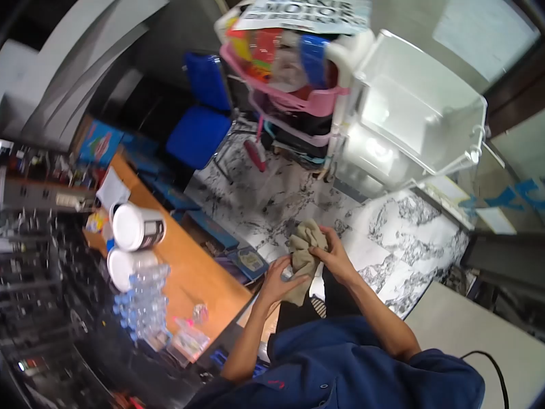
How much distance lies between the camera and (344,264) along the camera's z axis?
0.475 metres

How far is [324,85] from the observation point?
0.424 m

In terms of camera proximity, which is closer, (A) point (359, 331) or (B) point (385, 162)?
(A) point (359, 331)

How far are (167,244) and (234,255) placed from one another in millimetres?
493

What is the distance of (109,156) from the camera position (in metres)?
1.341

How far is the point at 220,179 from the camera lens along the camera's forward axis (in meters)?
1.752

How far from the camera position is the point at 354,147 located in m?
0.877

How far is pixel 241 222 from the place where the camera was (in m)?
1.716

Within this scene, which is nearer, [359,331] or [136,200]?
[359,331]

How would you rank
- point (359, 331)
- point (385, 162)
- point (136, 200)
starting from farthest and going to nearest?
point (136, 200) → point (385, 162) → point (359, 331)

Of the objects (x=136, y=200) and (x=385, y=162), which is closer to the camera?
(x=385, y=162)

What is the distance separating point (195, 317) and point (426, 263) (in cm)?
175.8

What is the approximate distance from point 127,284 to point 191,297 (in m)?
0.320

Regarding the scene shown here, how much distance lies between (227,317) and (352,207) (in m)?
1.163

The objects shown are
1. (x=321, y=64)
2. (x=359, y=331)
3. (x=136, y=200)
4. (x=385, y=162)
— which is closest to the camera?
(x=321, y=64)

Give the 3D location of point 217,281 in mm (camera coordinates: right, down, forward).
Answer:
(-237, 328, 835)

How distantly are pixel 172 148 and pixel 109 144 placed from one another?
2.196ft

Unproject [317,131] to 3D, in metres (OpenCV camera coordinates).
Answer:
(0.181, -0.295, 0.800)

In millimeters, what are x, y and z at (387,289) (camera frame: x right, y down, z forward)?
(932, 692, 1422)

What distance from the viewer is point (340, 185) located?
148.0 cm

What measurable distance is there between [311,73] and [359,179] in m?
0.859

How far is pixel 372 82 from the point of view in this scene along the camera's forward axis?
524mm

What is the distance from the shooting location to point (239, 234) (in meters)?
1.722
